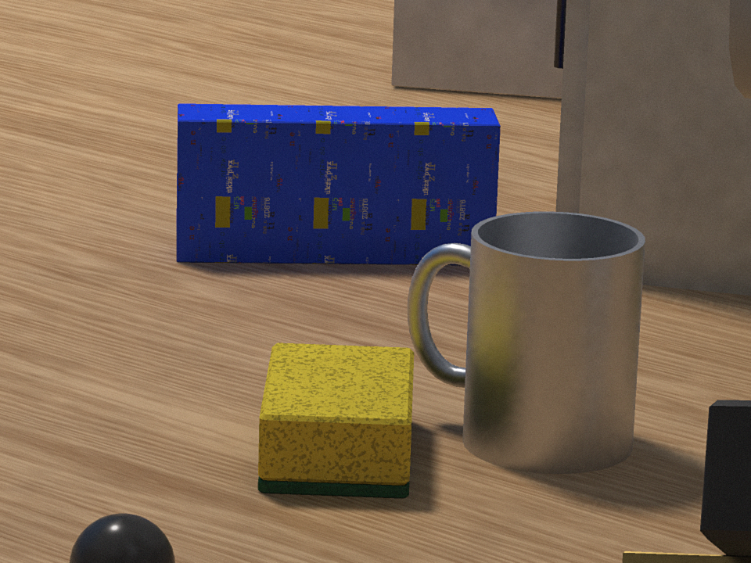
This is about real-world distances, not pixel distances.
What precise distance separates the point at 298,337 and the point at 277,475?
0.226 m

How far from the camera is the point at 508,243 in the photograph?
1.396 metres

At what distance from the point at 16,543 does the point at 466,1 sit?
2.877 ft

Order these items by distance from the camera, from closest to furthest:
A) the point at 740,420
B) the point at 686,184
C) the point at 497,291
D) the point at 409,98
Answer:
1. the point at 740,420
2. the point at 497,291
3. the point at 686,184
4. the point at 409,98

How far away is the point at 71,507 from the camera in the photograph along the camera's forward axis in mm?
1296

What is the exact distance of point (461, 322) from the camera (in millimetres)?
1567

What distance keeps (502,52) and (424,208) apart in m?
0.418

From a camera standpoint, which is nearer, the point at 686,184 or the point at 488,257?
the point at 488,257

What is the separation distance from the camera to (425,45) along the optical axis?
81.11 inches

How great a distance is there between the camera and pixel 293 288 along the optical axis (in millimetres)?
1617

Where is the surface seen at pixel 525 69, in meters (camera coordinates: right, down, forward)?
(0.105, -0.149, 2.052)

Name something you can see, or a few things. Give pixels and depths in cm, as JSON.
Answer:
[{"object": "sponge", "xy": [336, 421], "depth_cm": 130.8}, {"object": "mug", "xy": [543, 338], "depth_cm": 133.5}]

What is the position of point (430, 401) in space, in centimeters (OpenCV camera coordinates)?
(2.7, 5.9, 144.5)

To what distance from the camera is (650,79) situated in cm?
160.8

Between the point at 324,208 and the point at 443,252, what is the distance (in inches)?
10.66

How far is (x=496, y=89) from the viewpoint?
2.060 m

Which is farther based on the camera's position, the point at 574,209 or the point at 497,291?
the point at 574,209

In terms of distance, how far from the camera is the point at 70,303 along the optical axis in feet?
5.179
